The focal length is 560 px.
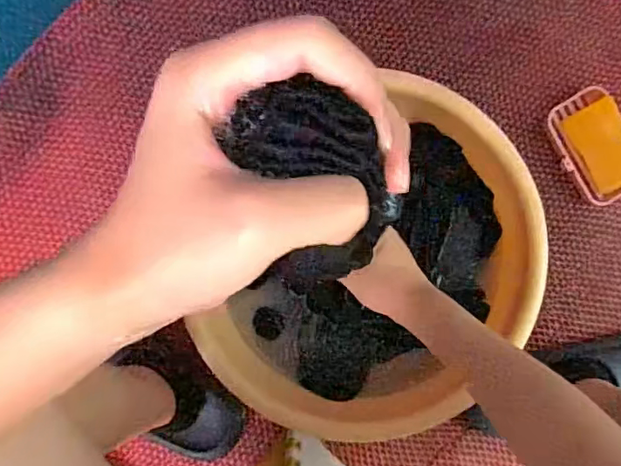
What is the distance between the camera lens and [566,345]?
649 millimetres

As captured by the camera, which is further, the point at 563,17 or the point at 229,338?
the point at 563,17

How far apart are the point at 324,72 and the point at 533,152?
57.1 centimetres

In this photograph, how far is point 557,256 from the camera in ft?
2.18

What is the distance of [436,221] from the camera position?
0.60m

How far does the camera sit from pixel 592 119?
64.0 cm

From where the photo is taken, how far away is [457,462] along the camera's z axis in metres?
0.66

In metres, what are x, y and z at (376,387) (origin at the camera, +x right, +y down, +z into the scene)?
(0.073, 0.170, 0.612)

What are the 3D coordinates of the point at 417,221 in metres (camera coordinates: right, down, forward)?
(0.116, -0.013, 0.599)

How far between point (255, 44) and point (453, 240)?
47.5 cm

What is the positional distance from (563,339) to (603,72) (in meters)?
0.33

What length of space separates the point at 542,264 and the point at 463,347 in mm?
186

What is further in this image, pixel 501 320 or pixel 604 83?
pixel 604 83

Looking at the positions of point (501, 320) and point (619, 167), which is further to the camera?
point (619, 167)

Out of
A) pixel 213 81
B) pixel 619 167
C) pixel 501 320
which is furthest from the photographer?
pixel 619 167

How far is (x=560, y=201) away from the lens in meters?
0.66

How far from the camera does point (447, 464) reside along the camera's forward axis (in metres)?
0.67

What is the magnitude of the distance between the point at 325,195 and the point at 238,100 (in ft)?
0.13

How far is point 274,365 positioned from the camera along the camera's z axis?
1.985ft

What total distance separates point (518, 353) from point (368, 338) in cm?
25.4

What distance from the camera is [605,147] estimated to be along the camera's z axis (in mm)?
641

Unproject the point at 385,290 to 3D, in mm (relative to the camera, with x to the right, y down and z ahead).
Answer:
(61, 46, 450)

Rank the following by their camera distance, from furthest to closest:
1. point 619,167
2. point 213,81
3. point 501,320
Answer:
point 619,167
point 501,320
point 213,81
